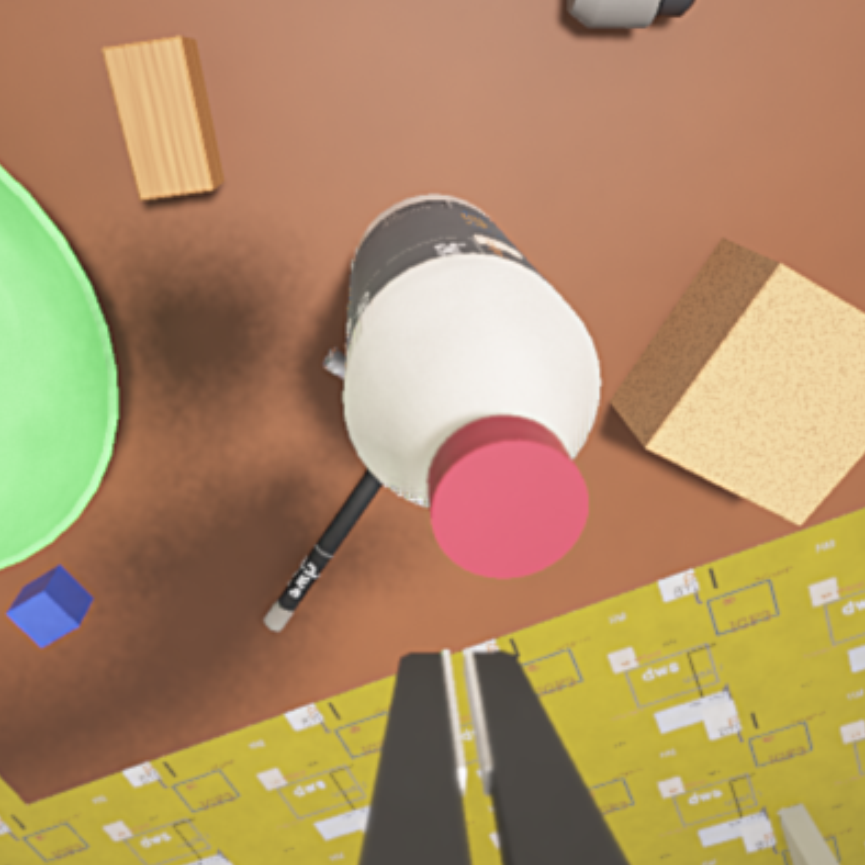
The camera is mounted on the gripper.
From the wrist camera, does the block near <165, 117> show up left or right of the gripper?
left
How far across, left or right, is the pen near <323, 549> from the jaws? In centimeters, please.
left 3.4
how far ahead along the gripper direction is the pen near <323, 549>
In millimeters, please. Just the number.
235
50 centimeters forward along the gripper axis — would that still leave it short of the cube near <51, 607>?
No.
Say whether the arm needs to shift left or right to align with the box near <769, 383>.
right
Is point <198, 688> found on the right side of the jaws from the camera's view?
No.
